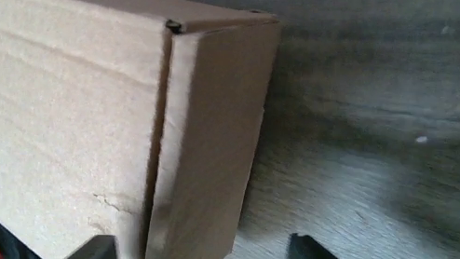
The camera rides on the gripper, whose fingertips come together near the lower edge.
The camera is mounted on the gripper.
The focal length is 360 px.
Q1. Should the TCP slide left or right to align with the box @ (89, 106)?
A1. Left.

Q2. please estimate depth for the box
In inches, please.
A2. 4 inches.

